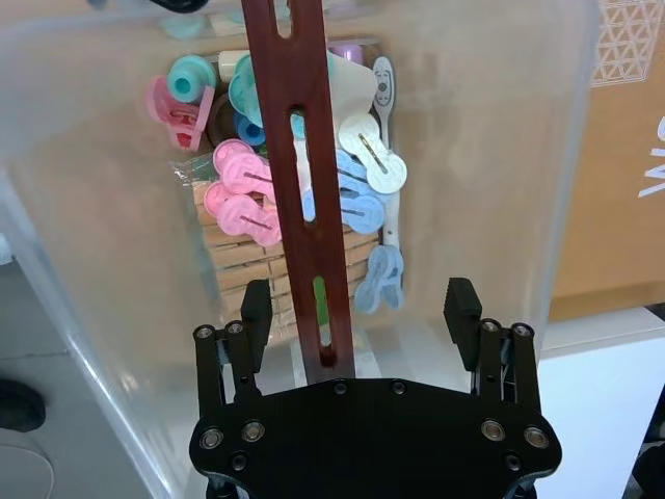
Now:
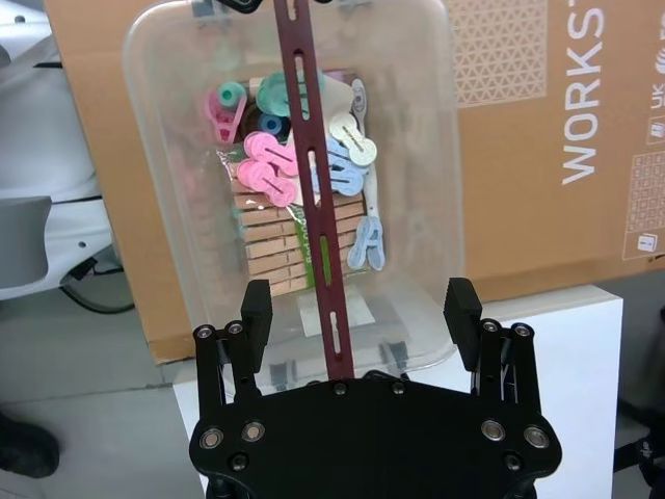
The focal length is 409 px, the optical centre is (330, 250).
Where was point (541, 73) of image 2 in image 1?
[647, 46]
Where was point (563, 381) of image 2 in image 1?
[593, 416]
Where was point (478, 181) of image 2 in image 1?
[531, 194]
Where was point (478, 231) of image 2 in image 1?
[521, 253]
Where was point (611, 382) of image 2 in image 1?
[647, 416]
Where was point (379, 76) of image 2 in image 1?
[414, 48]
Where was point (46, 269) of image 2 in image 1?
out of view
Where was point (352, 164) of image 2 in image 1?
[370, 189]
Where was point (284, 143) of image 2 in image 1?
hidden
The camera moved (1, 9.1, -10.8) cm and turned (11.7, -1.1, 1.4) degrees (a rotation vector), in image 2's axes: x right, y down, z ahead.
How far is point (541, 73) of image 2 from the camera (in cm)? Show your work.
In image 1: (647, 46)
Lens distortion: small
Corrected for the turn = (647, 46) rotated by (-11.7, 1.1, -1.4) degrees = (631, 133)
Shift in x = 631 - 541 = 90 px
Pixels from centre = 631 - 330 = 301 px
Depth = (focal length · move right - pixels from centre · move ahead) / shift = (409 · 1 - 301 · (-10.8)) / 90 = (409 - (-3250.8)) / 90 = 3659.8 / 90 = 40.7 cm
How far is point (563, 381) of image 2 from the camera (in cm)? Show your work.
In image 1: (593, 416)
Lens distortion: small
Corrected for the turn = (593, 416) rotated by (-11.7, 1.1, -1.4) degrees = (641, 519)
Shift in y = 519 - 381 = 138 px
Pixels from centre = 519 - 250 = 269 px
Depth = (focal length · move down - pixels from centre · move ahead) / shift = (409 · 9.1 - 269 · (-10.8)) / 138 = (3721.9 - (-2905.2)) / 138 = 6627.1 / 138 = 48.0 cm
